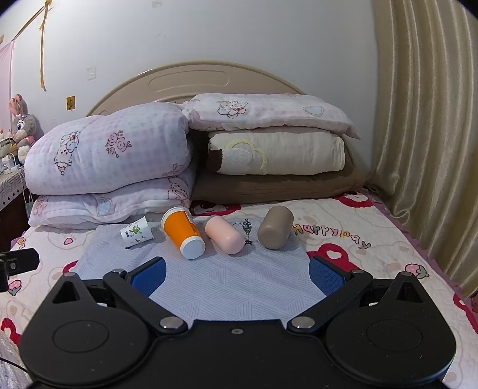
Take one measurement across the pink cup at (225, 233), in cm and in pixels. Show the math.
Physical size ≈ 5.9 cm
Opposite edges: (216, 244), (232, 226)
Size in pixels = √((232 − 216)² + (244 − 226)²) = 24 px
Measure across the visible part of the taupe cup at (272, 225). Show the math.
Physical size ≈ 7.5 cm
Opposite edges: (261, 221), (290, 233)
Size in pixels = √((290 − 261)² + (233 − 221)²) = 31 px
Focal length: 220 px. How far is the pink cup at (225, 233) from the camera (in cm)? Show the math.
Depth = focal length × physical size / size in pixels = 220 × 5.9 / 24 = 54.1 cm
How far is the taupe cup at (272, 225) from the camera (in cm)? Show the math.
Depth = focal length × physical size / size in pixels = 220 × 7.5 / 31 = 53.2 cm
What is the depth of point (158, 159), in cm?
58.4
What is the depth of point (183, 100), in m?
0.98
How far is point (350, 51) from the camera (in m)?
0.91
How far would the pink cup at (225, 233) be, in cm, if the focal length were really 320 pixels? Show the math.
Depth = focal length × physical size / size in pixels = 320 × 5.9 / 24 = 78.7 cm
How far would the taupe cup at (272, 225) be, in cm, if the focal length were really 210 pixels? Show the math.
Depth = focal length × physical size / size in pixels = 210 × 7.5 / 31 = 50.8 cm
